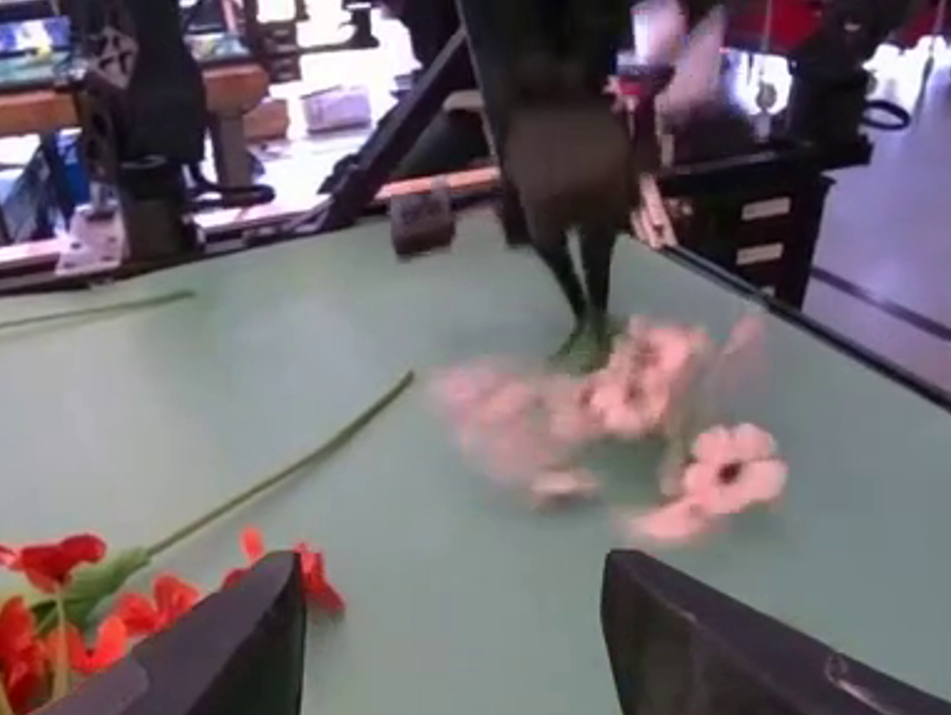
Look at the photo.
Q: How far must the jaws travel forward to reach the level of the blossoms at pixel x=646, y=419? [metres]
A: 0.249
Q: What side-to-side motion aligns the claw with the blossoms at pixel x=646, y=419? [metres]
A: 0.109 to the right
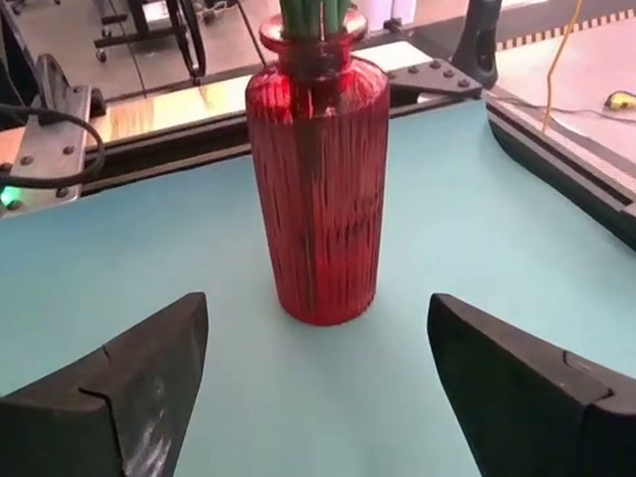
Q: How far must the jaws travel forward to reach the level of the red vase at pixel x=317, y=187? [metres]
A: 0.061
